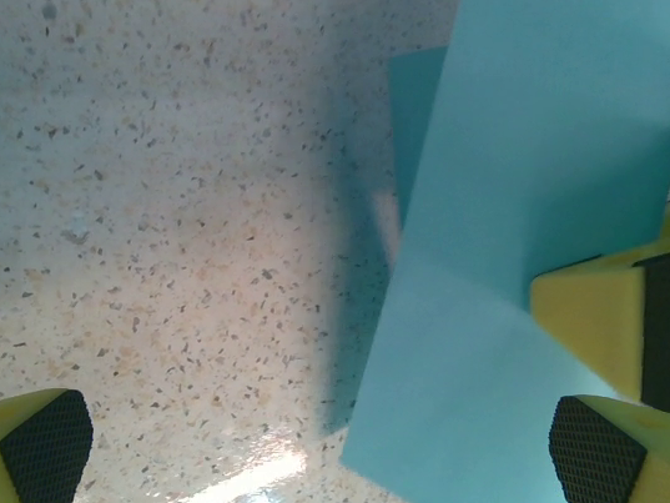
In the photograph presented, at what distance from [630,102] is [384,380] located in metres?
0.12

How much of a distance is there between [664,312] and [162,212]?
0.501ft

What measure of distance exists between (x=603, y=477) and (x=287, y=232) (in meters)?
0.14

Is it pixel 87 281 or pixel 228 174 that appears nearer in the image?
pixel 87 281

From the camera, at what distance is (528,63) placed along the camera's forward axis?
0.15m

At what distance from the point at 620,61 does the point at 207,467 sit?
19.1cm

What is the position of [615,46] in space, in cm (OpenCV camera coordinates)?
(8.1, -5.9, 14.1)

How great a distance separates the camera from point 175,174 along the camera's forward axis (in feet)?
0.57

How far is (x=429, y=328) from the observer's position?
0.17m

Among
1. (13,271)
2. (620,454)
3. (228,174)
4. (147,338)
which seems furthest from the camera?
(228,174)

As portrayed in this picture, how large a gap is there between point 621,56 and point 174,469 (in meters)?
0.20

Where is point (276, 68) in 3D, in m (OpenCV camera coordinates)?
(-0.025, -0.078, 0.202)

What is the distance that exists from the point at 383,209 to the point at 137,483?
0.505ft

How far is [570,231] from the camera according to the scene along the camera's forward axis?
0.15 metres

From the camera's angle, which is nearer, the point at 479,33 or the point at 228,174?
the point at 479,33

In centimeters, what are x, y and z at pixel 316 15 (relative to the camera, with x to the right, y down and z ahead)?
(-0.9, -10.7, 21.6)

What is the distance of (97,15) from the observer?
159 mm

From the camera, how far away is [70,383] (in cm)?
15.2

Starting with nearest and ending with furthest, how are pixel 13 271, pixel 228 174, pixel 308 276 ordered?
pixel 13 271, pixel 228 174, pixel 308 276

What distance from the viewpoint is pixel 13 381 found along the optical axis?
142mm

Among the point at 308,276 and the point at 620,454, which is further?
the point at 308,276

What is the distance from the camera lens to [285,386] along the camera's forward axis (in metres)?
0.20

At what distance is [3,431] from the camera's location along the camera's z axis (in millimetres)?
71
